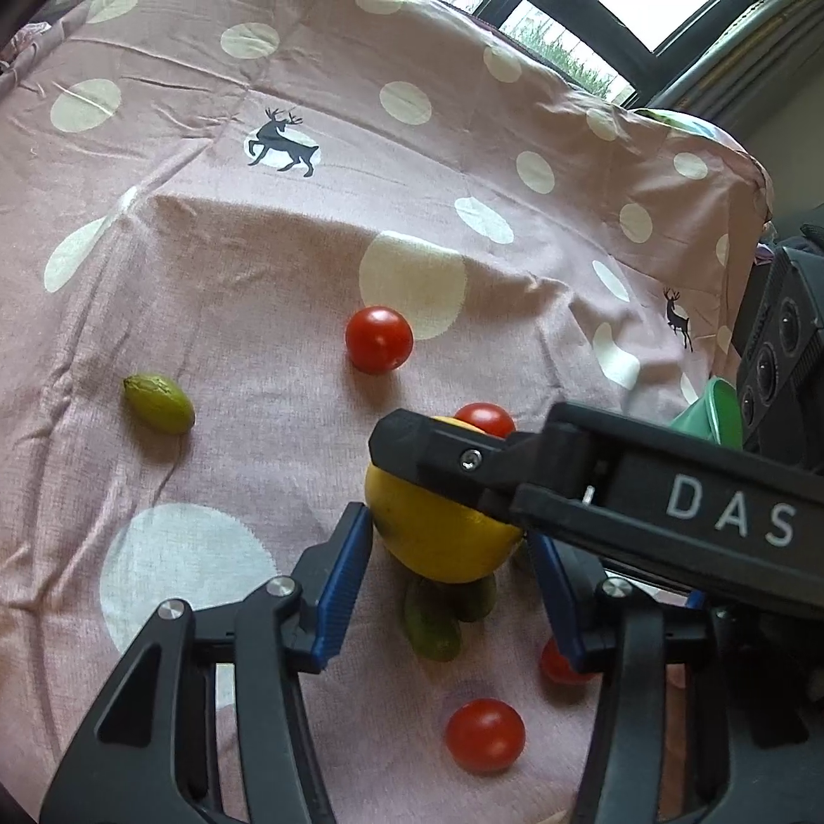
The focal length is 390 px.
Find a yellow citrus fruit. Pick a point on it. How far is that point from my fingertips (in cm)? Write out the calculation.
Where the fingertips would meet: pixel (455, 516), depth ≈ 13.1 cm
Yellow citrus fruit: pixel (442, 539), depth ≈ 10.8 cm
Forward = object depth − fingertip depth = 10.8 − 13.1 = -2.3 cm
Right of the fingertips ≈ -0.4 cm
Down from the fingertips ≈ 0.1 cm
Total distance = √(forward² + right² + down²) = √((-2.3)² + (-0.4)² + 0.1²) = 2.3 cm
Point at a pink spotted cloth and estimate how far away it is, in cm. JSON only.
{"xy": [537, 296], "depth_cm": 25.6}
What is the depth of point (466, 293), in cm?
22.8
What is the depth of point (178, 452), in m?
0.115
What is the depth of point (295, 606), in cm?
7.2
